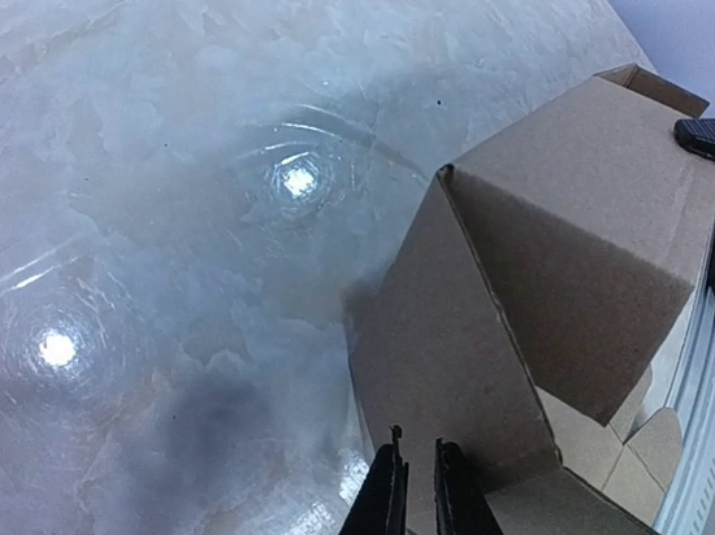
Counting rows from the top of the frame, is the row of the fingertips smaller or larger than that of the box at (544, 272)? larger
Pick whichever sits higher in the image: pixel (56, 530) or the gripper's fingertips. the gripper's fingertips
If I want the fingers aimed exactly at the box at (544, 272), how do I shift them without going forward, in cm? right: 3, up: 4
